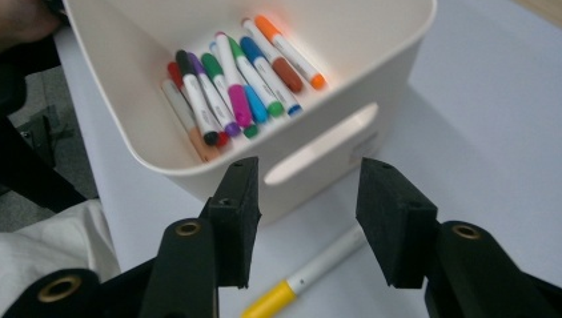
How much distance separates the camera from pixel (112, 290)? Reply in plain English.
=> In camera coordinates, pixel (112, 290) has a depth of 6.1 cm.
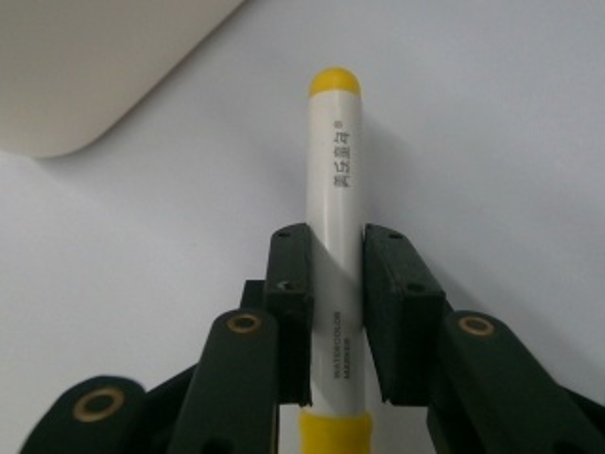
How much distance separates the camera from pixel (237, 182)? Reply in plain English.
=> In camera coordinates, pixel (237, 182) has a depth of 14.9 cm.
